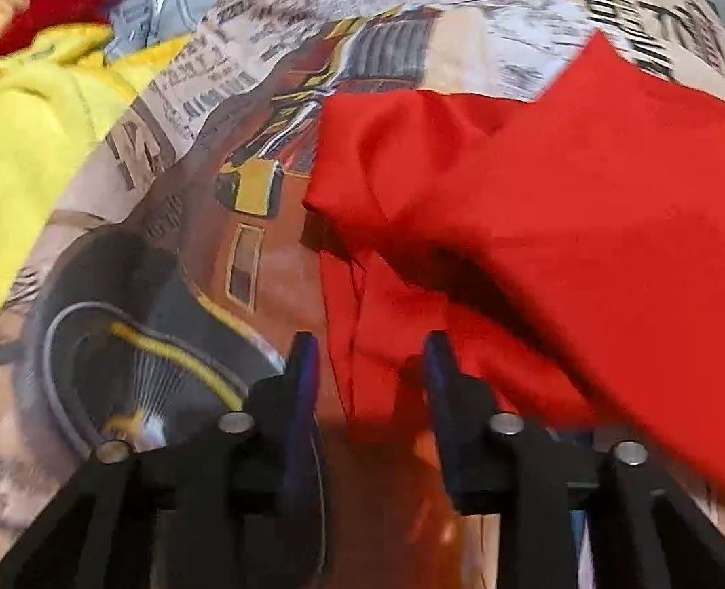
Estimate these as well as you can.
foreground pick, the surface at column 141, row 347 vs the surface at column 46, row 378: The surface at column 46, row 378.
extra depth of the surface at column 531, row 109 over the surface at column 94, row 298: 2.3 cm.
the surface at column 455, row 288 camera distance: 15.3 cm.
depth of the surface at column 227, row 501: 6.3 cm.
camera depth of the surface at column 299, row 445: 8.2 cm.
3D dist the surface at column 94, row 298 to the surface at column 299, row 445: 11.2 cm.
